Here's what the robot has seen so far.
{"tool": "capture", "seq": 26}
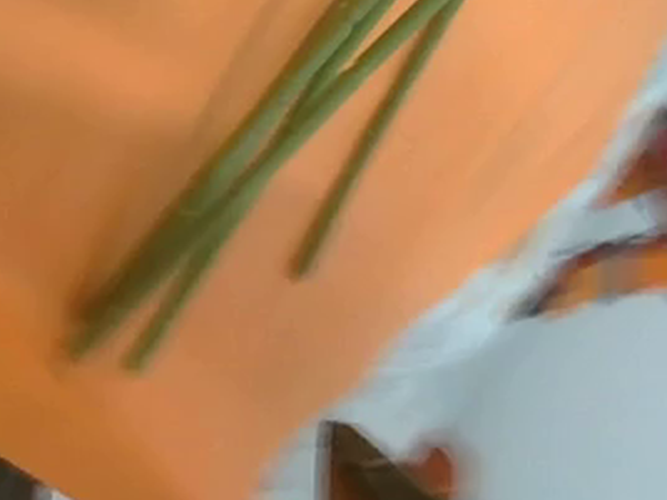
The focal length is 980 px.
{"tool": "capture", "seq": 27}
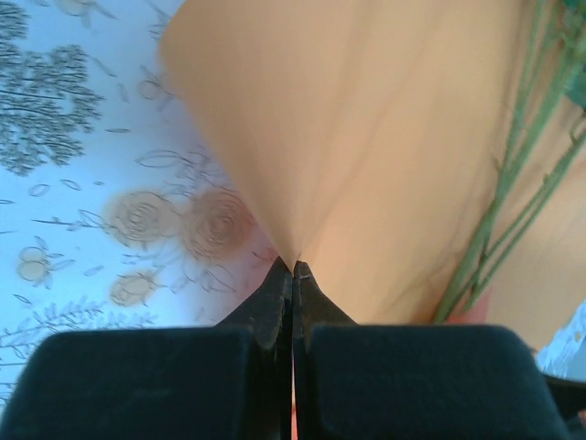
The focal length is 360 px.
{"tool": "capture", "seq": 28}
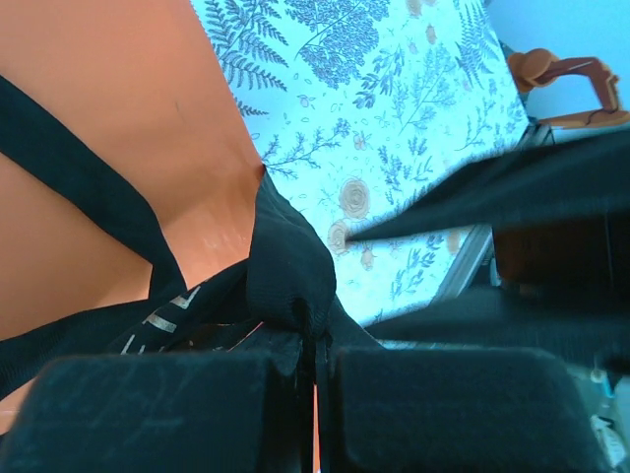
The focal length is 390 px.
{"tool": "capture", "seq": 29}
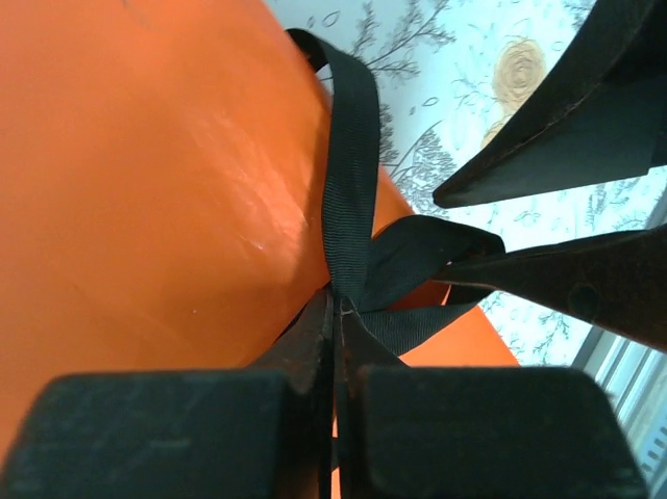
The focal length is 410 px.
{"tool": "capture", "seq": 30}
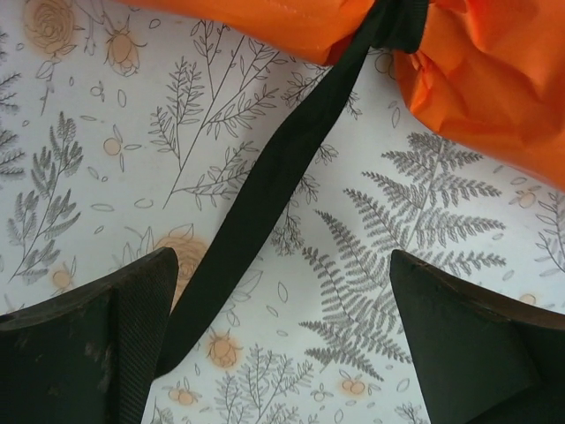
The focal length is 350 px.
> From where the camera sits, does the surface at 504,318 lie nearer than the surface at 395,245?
yes
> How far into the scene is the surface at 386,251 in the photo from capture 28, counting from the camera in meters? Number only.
0.370
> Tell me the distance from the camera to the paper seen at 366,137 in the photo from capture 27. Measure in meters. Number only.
0.240
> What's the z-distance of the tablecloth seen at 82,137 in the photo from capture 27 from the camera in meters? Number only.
0.157
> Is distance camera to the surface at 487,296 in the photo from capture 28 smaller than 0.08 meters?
no
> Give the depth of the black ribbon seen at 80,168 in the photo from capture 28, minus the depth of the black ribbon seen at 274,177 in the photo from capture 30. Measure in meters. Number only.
0.029
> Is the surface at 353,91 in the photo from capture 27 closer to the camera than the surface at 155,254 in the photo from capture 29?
no
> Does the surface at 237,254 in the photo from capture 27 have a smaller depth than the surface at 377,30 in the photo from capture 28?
yes
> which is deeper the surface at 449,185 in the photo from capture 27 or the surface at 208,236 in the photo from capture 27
surface at 449,185 in the photo from capture 27
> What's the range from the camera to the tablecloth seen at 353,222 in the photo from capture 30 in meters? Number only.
0.182
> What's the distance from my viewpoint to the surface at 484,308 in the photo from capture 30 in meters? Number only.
0.082
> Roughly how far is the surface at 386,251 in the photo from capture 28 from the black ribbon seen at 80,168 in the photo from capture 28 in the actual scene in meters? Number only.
0.261
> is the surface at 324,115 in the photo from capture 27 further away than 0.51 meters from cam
no
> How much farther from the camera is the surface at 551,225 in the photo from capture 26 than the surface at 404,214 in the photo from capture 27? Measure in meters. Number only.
0.359
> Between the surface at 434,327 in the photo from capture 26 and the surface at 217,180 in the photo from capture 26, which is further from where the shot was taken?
surface at 434,327 in the photo from capture 26
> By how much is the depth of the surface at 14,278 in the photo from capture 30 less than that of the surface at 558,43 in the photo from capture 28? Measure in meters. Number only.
0.352
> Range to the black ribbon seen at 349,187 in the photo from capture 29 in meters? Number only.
0.141
